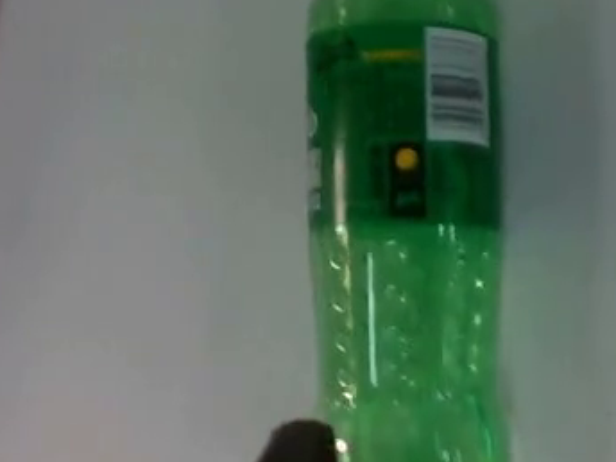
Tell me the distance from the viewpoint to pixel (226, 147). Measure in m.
0.398
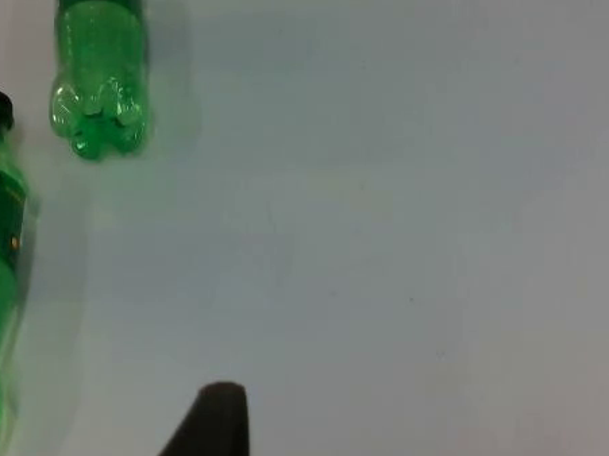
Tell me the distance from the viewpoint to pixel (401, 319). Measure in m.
0.462
